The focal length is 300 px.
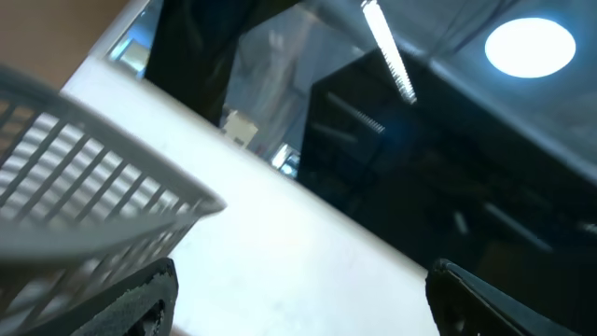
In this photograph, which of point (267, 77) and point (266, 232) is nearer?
point (266, 232)

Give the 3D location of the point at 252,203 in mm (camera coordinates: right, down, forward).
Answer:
(-104, 73, 652)

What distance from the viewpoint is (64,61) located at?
0.555 metres

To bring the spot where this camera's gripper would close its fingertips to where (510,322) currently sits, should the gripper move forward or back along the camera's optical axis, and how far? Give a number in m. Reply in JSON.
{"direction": "back", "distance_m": 0.036}

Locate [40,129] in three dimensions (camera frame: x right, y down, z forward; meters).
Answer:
(-0.381, -0.058, 0.439)

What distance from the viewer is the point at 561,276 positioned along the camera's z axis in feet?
2.554

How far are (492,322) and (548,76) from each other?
1.231 m

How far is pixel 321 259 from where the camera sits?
25.63 inches

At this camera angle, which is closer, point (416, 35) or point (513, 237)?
point (513, 237)

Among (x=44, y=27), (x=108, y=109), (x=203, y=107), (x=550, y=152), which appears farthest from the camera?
(x=550, y=152)

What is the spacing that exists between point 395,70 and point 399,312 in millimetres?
606

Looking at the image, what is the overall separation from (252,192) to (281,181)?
0.067 metres

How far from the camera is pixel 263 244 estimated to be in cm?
64.5

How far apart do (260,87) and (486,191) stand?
645mm

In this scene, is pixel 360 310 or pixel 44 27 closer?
pixel 44 27

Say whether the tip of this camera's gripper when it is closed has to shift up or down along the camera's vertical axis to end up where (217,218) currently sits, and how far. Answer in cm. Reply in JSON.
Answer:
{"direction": "down", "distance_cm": 7.3}

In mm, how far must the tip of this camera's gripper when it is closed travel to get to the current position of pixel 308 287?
590

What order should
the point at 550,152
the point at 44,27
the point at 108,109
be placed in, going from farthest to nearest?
the point at 550,152 > the point at 108,109 > the point at 44,27

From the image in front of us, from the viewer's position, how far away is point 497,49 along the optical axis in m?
0.957

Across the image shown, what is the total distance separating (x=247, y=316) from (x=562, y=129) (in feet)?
3.696

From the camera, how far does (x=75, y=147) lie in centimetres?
46.0

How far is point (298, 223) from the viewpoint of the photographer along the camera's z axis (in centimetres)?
65.5

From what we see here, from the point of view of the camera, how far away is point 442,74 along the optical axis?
82.4 centimetres

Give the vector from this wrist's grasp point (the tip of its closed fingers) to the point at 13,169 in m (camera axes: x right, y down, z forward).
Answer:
(-0.409, -0.033, 0.332)

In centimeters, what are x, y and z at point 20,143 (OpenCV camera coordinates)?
(-39.6, -3.6, 42.3)

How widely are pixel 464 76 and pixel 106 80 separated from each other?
966 millimetres

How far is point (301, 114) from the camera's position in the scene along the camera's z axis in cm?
76.7
